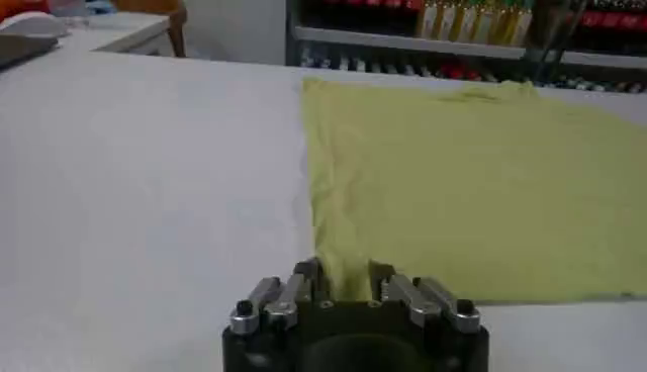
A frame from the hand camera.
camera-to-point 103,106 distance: 39 cm.
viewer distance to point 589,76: 141 cm.
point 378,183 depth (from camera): 30 cm.
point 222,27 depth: 176 cm.
